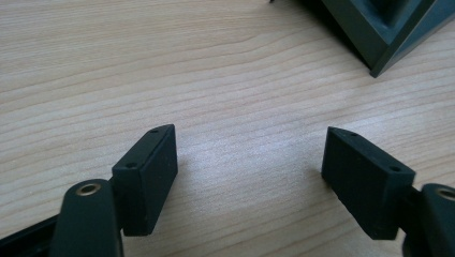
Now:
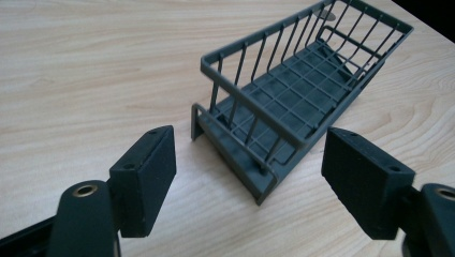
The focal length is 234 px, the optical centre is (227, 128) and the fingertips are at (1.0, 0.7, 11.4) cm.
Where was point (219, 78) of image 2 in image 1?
out of view
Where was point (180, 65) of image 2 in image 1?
out of view
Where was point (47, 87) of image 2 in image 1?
out of view
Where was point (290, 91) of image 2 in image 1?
out of view
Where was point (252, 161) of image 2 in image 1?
[372, 4]
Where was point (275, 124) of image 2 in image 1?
out of view
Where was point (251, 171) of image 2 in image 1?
[373, 19]
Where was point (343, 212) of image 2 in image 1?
out of view
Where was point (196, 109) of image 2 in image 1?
out of view
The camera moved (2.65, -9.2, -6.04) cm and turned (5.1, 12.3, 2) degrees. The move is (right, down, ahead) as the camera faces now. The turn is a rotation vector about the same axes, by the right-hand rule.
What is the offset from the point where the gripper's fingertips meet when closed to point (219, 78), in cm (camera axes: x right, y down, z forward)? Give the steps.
Match in image 1: out of view, so can't triangulate
Depth: about 17.1 cm
Right of the camera = (x - centre x) * depth / focal length = (219 - 227) * 17.1 / 234 = -0.6 cm
Down from the camera = (y - centre y) * depth / focal length = (78 - 128) * 17.1 / 234 = -3.7 cm
Offset = (right, down, depth) - fingertips = (-0.6, -3.7, 17.1) - (1.0, 0.7, 11.4) = (-1.6, -4.4, 5.7) cm
Between the fingers? no
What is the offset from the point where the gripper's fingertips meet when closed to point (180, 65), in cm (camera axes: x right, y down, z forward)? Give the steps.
Match in image 1: out of view, so can't triangulate
Depth: about 30.6 cm
Right of the camera = (x - centre x) * depth / focal length = (180 - 227) * 30.6 / 234 = -6.1 cm
Down from the camera = (y - centre y) * depth / focal length = (65 - 128) * 30.6 / 234 = -8.2 cm
Offset = (right, down, depth) - fingertips = (-6.1, -8.2, 30.6) - (1.0, 0.7, 11.4) = (-7.1, -8.9, 19.2) cm
Between the fingers? no
